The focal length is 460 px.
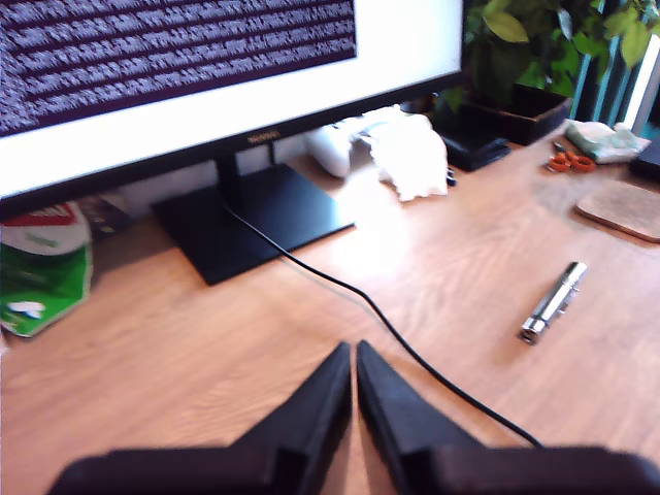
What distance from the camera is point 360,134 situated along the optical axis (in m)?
0.606

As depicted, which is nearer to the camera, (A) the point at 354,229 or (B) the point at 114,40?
(B) the point at 114,40

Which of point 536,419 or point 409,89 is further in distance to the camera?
point 409,89

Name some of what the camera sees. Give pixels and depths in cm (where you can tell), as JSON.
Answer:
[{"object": "pointer", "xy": [555, 301], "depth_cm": 39.7}, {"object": "thin black cable", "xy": [392, 331]}]

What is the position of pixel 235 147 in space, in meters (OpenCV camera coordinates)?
(-0.099, -0.102, 0.434)

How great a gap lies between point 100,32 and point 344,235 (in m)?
0.286

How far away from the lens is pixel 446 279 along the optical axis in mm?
448

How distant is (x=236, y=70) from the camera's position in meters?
0.406

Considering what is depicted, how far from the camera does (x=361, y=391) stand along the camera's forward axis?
113mm

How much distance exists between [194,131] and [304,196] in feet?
0.624

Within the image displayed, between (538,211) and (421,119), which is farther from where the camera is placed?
(421,119)

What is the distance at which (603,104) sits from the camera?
3.343 ft

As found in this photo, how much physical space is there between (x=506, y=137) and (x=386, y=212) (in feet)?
0.875

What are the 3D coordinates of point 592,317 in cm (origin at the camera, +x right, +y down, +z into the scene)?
(21.6, 5.2, 40.4)

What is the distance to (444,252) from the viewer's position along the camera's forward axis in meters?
0.483

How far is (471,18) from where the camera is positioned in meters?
0.607

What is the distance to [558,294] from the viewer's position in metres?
0.404

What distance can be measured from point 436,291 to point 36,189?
1.119 ft
